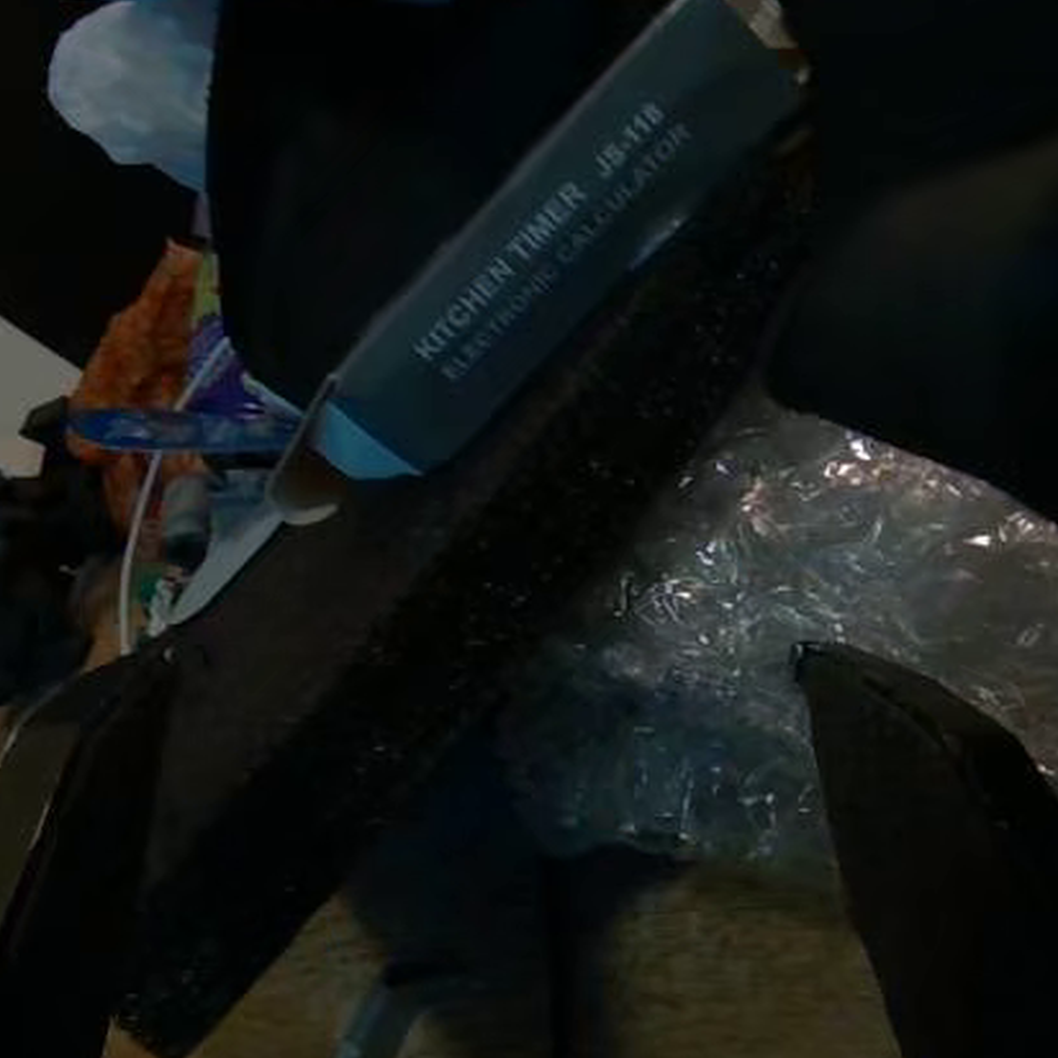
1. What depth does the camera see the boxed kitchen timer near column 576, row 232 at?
0.153 m.
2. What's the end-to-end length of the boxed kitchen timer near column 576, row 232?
0.094 m.
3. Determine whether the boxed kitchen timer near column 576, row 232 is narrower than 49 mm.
Yes.
